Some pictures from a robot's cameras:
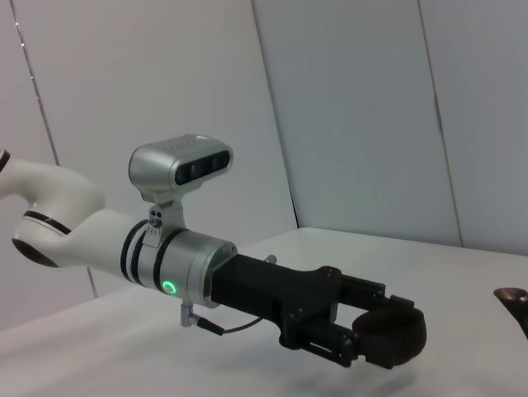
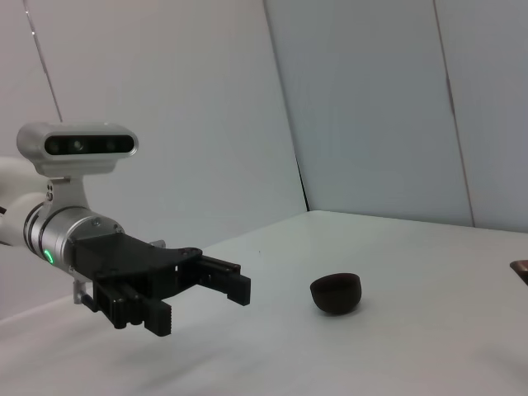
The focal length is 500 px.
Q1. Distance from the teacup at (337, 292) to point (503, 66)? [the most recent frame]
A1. Straight line: 32.6 centimetres.

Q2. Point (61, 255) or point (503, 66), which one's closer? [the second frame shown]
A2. Point (61, 255) is nearer.

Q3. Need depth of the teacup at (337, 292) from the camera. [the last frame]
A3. Looks like 48.5 centimetres.

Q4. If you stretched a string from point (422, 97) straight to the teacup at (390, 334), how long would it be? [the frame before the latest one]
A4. About 42.0 centimetres apart.

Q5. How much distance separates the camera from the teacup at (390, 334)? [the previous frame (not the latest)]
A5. The teacup at (390, 334) sits about 33.5 centimetres away.

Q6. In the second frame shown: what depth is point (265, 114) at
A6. I'd estimate 96.1 centimetres.

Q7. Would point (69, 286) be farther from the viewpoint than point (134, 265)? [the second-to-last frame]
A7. yes

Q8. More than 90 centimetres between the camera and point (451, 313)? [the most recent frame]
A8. no

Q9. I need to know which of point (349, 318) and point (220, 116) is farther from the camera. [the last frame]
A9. Point (220, 116) is deeper.

